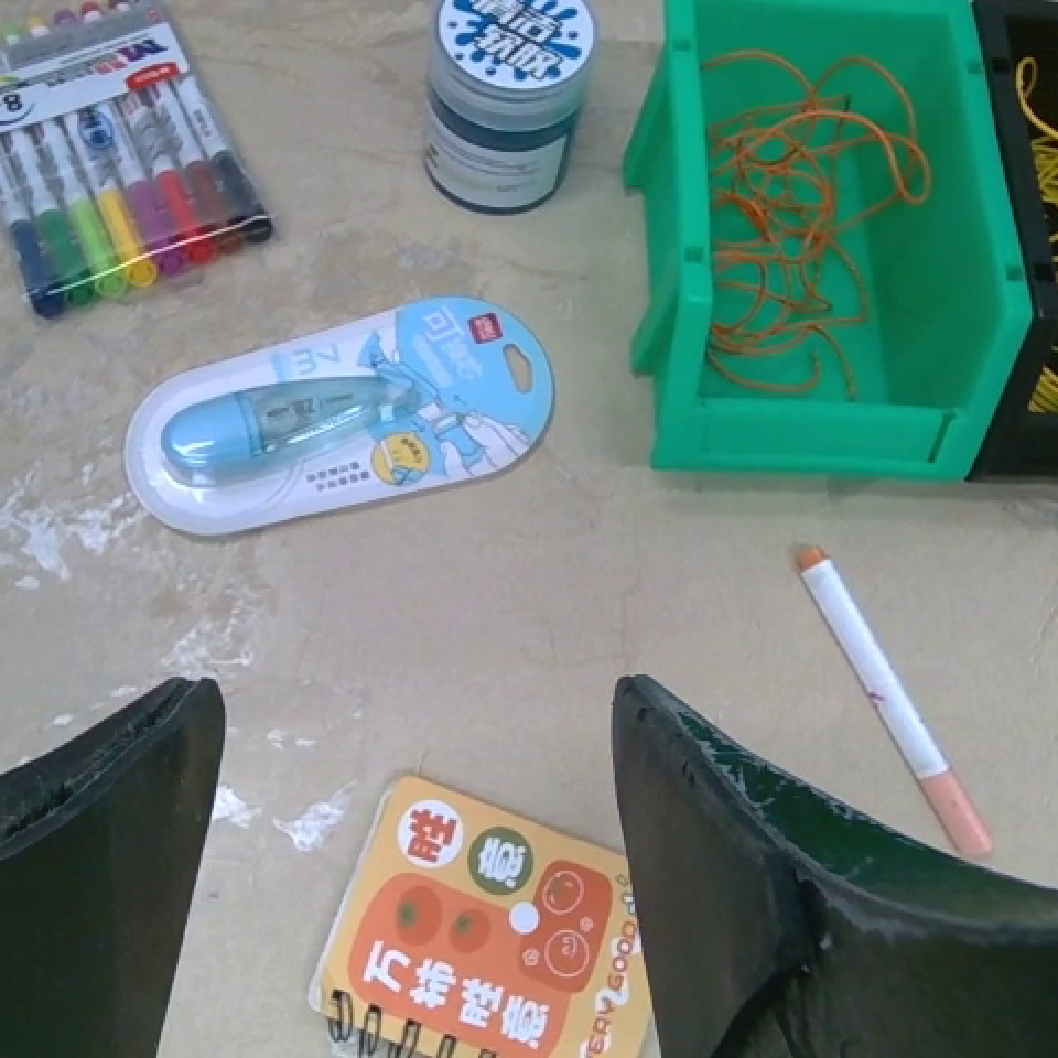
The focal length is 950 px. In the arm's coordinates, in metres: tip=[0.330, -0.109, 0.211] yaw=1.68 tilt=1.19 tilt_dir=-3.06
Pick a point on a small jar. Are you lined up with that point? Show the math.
Small jar: at (510, 45)
Where the gripper would land, going straight down: (401, 802)
Gap right in the image ≈ 0.032 m
Gap up in the image ≈ 0.264 m
Image right, in the arm's axes = (cos(yaw), sin(yaw)) = (cos(1.68), sin(1.68)) = (-0.109, 0.994)
Image up, in the arm's axes = (-sin(yaw), cos(yaw)) = (-0.994, -0.109)
Move = gap right × image right + gap up × image up = 0.032 × (-0.109, 0.994) + 0.264 × (-0.994, -0.109) = (-0.266, 0.003) m
Target = tip + move = (0.330, -0.109) + (-0.266, 0.003) = (0.064, -0.106) m
Distance to move = √((-0.266)² + 0.003²) = 0.266 m
Lined up (within 0.02 m)? 0.266 ≥ 0.02, so no
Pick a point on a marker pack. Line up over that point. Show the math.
Marker pack: at (122, 186)
Where the gripper would land, going straight down: (401, 802)
Gap right in the image ≈ -0.121 m
Gap up in the image ≈ 0.242 m
Image right, in the arm's axes = (cos(yaw), sin(yaw)) = (cos(1.68), sin(1.68)) = (-0.109, 0.994)
Image up, in the arm's axes = (-sin(yaw), cos(yaw)) = (-0.994, -0.109)
Move = gap right × image right + gap up × image up = -0.121 × (-0.109, 0.994) + 0.242 × (-0.994, -0.109) = (-0.227, -0.147) m
Target = tip + move = (0.330, -0.109) + (-0.227, -0.147) = (0.103, -0.256) m
Distance to move = √((-0.227)² + (-0.147)²) = 0.270 m
Lined up already (within 0.02 m)? 0.270 ≥ 0.02, so no
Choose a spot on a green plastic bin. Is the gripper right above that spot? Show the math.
Green plastic bin: at (933, 351)
Where the gripper would land, going straight down: (401, 802)
Gap right in the image ≈ 0.197 m
Gap up in the image ≈ 0.164 m
Image right, in the arm's axes = (cos(yaw), sin(yaw)) = (cos(1.68), sin(1.68)) = (-0.109, 0.994)
Image up, in the arm's axes = (-sin(yaw), cos(yaw)) = (-0.994, -0.109)
Move = gap right × image right + gap up × image up = 0.197 × (-0.109, 0.994) + 0.164 × (-0.994, -0.109) = (-0.184, 0.178) m
Target = tip + move = (0.330, -0.109) + (-0.184, 0.178) = (0.146, 0.069) m
Distance to move = √((-0.184)² + 0.178²) = 0.256 m
Lined up (within 0.02 m)? 0.256 ≥ 0.02, so no
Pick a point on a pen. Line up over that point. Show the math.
Pen: at (946, 794)
Where the gripper would land, going straight down: (401, 802)
Gap right in the image ≈ 0.196 m
Gap up in the image ≈ 0.004 m
Image right, in the arm's axes = (cos(yaw), sin(yaw)) = (cos(1.68), sin(1.68)) = (-0.109, 0.994)
Image up, in the arm's axes = (-sin(yaw), cos(yaw)) = (-0.994, -0.109)
Move = gap right × image right + gap up × image up = 0.196 × (-0.109, 0.994) + 0.004 × (-0.994, -0.109) = (-0.025, 0.194) m
Target = tip + move = (0.330, -0.109) + (-0.025, 0.194) = (0.305, 0.085) m
Distance to move = √((-0.025)² + 0.194²) = 0.196 m
Lined up already (within 0.02 m)? 0.196 ≥ 0.02, so no
